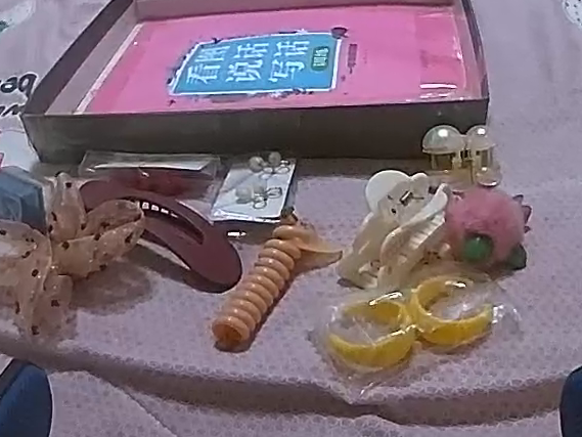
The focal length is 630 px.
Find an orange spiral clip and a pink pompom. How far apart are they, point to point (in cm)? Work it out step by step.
Orange spiral clip: at (292, 239), depth ≈ 31.3 cm
Pink pompom: at (485, 226), depth ≈ 28.3 cm
Offset across the image ≈ 9.0 cm
Depth offset = 31.3 - 28.3 = 3.0 cm
Straight-line distance = √(offset across the image² + depth offset²) = √(9.0² + 3.0²) = 9.5 cm
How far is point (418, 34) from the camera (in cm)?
49.1
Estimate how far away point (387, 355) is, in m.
0.251
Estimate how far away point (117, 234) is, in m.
0.292
